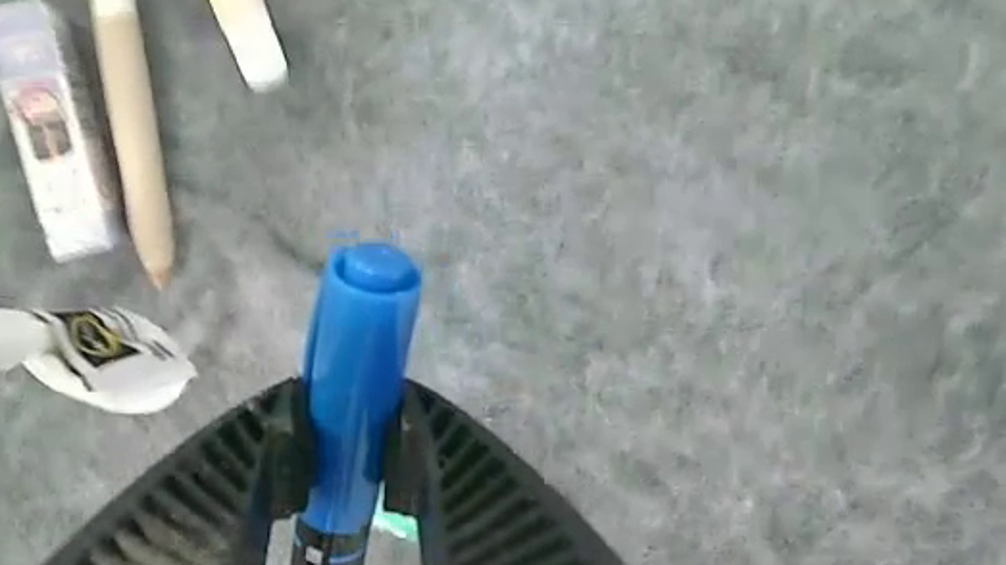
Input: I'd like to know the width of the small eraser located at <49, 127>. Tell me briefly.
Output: 0.02 m or so.
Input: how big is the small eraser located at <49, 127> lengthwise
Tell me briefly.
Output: Around 0.06 m, longest side.
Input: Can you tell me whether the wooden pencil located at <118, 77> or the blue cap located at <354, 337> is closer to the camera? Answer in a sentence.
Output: The blue cap is the nearer one.
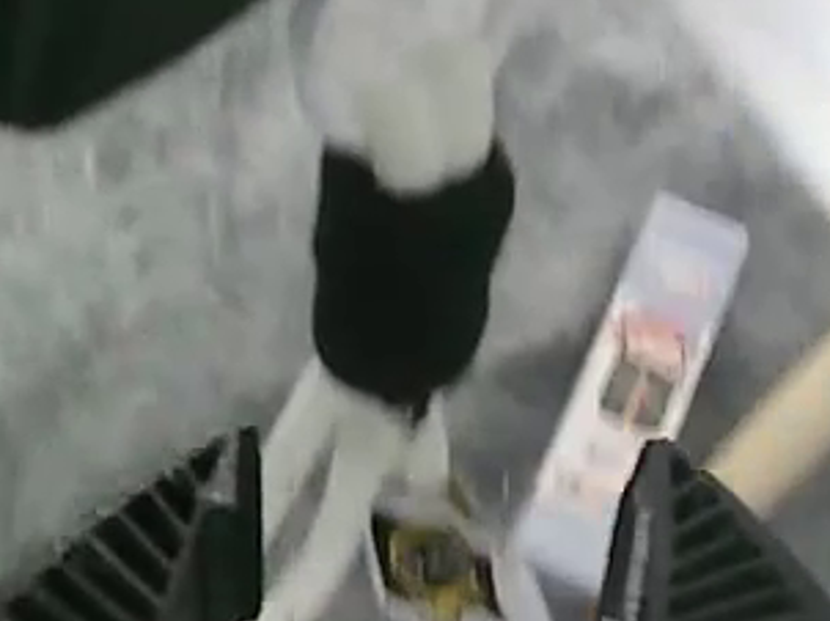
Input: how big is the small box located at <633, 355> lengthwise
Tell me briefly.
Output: Around 0.06 m, longest side.
